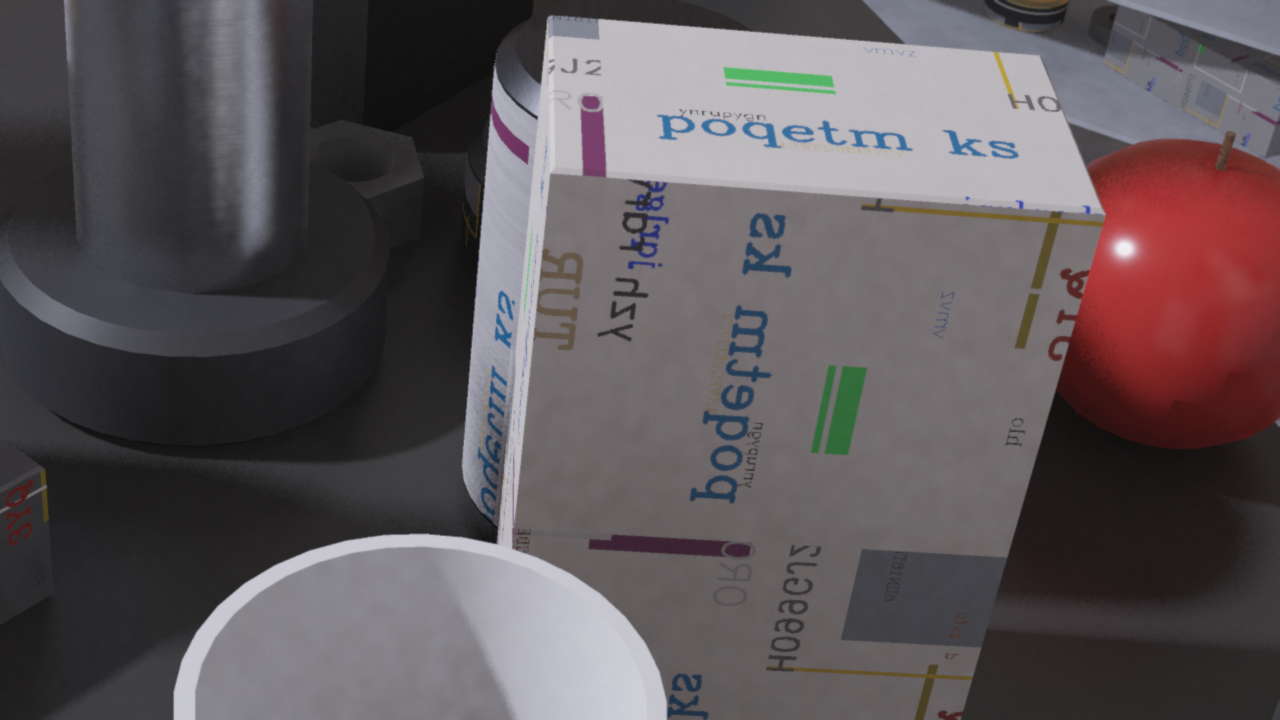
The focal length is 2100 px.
What's the depth to the box at (791,353)? Measure in metres.
=> 0.38 m
Compared to the spot at pixel (637,60), how much farther from the lens is the spot at pixel (321,143)? Measure in metres.
=> 0.22 m
please estimate depth for the spot at pixel (805,145)
Measure in metres.
=> 0.37 m
